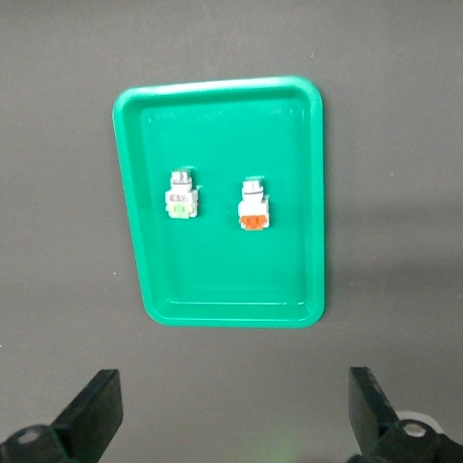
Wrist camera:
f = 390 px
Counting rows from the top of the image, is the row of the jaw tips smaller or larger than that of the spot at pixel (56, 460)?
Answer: smaller
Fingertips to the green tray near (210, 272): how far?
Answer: 420 millimetres
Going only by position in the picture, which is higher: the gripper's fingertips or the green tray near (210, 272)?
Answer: the green tray near (210, 272)
